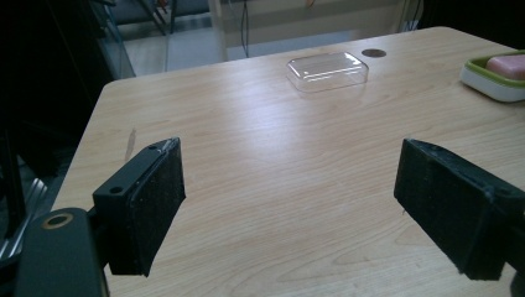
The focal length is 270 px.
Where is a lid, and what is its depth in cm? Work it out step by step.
Pixel: (327, 69)
Edges: (289, 78), (366, 64)
Size in pixels = sqrt((366 - 289)**2 + (78 - 64)**2) = 78 px
Physical size ~ 13.9 cm
Distance = focal length * physical size / size in pixels = 270 * 13.9 / 78 = 48.1 cm
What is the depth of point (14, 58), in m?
1.120
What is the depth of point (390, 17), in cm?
155.6
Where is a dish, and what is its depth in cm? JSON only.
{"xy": [495, 83], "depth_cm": 37.7}
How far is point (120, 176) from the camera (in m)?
0.073
